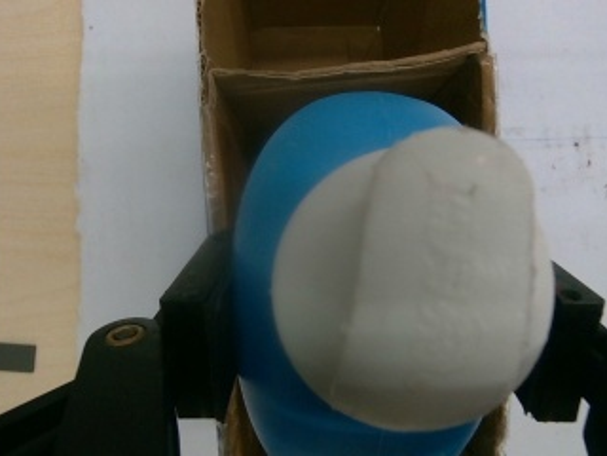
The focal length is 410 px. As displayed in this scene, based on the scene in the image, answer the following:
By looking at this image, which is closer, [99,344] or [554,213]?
[99,344]

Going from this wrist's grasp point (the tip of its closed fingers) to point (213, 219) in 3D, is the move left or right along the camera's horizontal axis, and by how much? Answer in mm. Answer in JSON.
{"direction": "left", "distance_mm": 44}

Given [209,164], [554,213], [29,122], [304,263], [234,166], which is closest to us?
[304,263]

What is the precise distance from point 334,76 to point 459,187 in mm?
96

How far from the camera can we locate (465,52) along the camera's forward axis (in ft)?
0.457

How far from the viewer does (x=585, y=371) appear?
2.87 inches

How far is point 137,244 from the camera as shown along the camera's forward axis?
30.7cm

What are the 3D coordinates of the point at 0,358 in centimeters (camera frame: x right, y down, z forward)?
(-23.0, 9.9, 32.1)

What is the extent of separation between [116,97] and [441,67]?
253mm

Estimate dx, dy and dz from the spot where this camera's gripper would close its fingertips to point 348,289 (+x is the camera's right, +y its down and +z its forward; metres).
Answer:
(-0.008, 0.001, -0.054)

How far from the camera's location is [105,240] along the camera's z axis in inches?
12.14

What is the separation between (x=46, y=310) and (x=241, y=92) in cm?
26.7

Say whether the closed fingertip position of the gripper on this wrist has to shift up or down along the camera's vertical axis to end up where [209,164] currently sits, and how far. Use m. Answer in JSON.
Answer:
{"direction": "up", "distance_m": 0.029}

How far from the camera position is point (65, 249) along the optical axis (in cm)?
31.9

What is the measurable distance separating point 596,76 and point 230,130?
0.297 meters

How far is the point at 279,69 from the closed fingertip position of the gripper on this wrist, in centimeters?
22.7

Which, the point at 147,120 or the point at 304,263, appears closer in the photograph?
the point at 304,263

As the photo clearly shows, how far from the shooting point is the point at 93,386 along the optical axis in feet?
0.191

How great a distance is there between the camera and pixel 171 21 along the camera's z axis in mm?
310

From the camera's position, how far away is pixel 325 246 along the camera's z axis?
0.063 meters

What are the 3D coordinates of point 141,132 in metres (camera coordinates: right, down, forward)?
(-0.119, -0.071, 0.308)

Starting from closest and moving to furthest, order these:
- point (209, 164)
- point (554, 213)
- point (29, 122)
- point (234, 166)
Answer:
point (209, 164) → point (234, 166) → point (554, 213) → point (29, 122)

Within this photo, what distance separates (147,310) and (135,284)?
2.1cm

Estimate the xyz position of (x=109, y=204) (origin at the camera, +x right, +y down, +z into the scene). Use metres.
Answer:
(-0.143, -0.018, 0.308)

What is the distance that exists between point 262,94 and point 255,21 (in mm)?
166

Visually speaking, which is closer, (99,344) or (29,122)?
(99,344)

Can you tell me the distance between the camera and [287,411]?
7.7 cm
